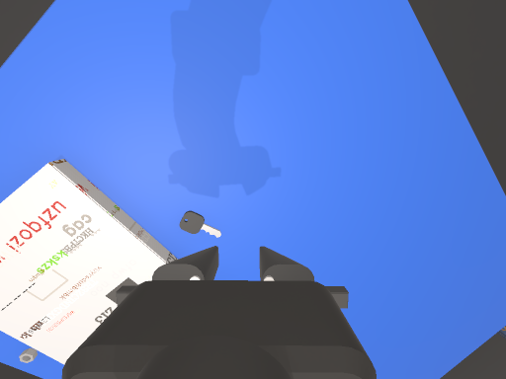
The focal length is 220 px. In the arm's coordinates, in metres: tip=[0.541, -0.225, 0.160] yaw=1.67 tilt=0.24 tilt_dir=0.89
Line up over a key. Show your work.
Key: pixel (197, 224)
Going straight down, the gripper lands at: (229, 204)
Error right in the picture ≈ -0.036 m
Error up in the picture ≈ -0.021 m
Picture right, in the arm's axes = (cos(yaw), sin(yaw)) = (cos(1.67), sin(1.67)) = (-0.099, 0.995)
Picture up, in the arm's axes = (-sin(yaw), cos(yaw)) = (-0.995, -0.099)
Move = error right × picture right + error up × picture up = -0.036 × (-0.099, 0.995) + (-0.021) × (-0.995, -0.099) = (0.024, -0.034) m
New position = tip + move = (0.541, -0.225) + (0.024, -0.034) = (0.565, -0.259) m
Distance to move = √(0.024² + (-0.034)²) = 0.042 m
Lined up to begin with (within 0.02 m)? 0.042 ≥ 0.02, so no
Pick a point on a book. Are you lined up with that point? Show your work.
Book: pixel (66, 260)
Going straight down, the gripper lands at: (229, 204)
Error right in the picture ≈ -0.160 m
Error up in the picture ≈ -0.041 m
Picture right, in the arm's axes = (cos(yaw), sin(yaw)) = (cos(1.67), sin(1.67)) = (-0.099, 0.995)
Picture up, in the arm's axes = (-sin(yaw), cos(yaw)) = (-0.995, -0.099)
Move = error right × picture right + error up × picture up = -0.160 × (-0.099, 0.995) + (-0.041) × (-0.995, -0.099) = (0.057, -0.155) m
New position = tip + move = (0.541, -0.225) + (0.057, -0.155) = (0.598, -0.380) m
Distance to move = √(0.057² + (-0.155)²) = 0.165 m
Lined up (within 0.02 m)? 0.165 ≥ 0.02, so no
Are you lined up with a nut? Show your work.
Nut: pixel (28, 355)
Going straight down, the gripper lands at: (229, 204)
Error right in the picture ≈ -0.234 m
Error up in the picture ≈ -0.168 m
Picture right, in the arm's axes = (cos(yaw), sin(yaw)) = (cos(1.67), sin(1.67)) = (-0.099, 0.995)
Picture up, in the arm's axes = (-sin(yaw), cos(yaw)) = (-0.995, -0.099)
Move = error right × picture right + error up × picture up = -0.234 × (-0.099, 0.995) + (-0.168) × (-0.995, -0.099) = (0.190, -0.216) m
New position = tip + move = (0.541, -0.225) + (0.190, -0.216) = (0.731, -0.441) m
Distance to move = √(0.190² + (-0.216)²) = 0.288 m
Lined up (within 0.02 m)? 0.288 ≥ 0.02, so no
